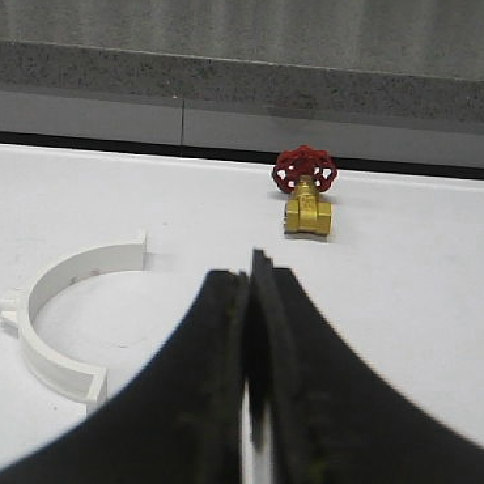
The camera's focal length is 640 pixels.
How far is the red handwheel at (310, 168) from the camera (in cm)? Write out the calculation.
Actual size: about 5.0 cm
Edges: (273, 170), (335, 167)
Size in pixels = sqrt((335 - 273)^2 + (170 - 167)^2) = 62 px
Distance = focal length * actual size / size in pixels = 640 * 5.0 / 62 = 51.6 cm
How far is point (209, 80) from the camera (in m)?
0.554
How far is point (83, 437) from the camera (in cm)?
6.5
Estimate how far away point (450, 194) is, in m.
0.559
